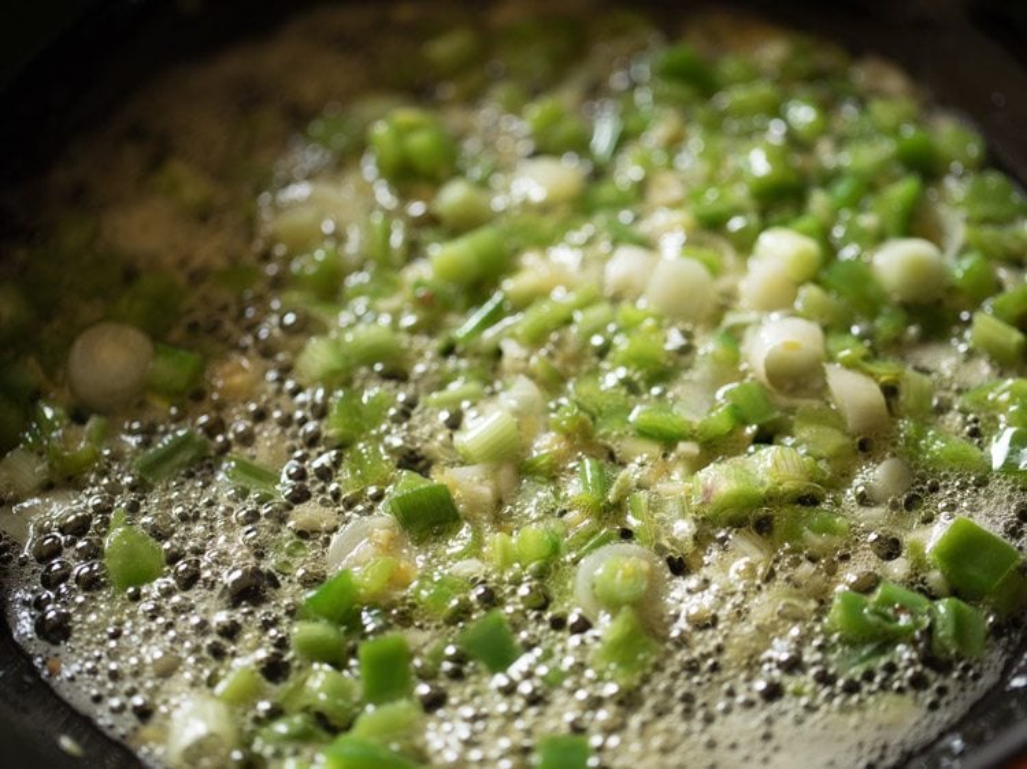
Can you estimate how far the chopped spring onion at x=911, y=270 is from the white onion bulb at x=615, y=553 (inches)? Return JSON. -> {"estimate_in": 2.4}
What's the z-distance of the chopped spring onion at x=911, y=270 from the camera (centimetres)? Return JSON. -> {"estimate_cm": 25.3}
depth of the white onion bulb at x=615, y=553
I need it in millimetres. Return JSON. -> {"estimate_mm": 227}
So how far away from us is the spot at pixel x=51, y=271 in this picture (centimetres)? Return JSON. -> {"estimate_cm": 26.5}
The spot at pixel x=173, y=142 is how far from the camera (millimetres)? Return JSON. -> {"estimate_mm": 285}
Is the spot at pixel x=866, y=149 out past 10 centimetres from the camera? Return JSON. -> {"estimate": true}
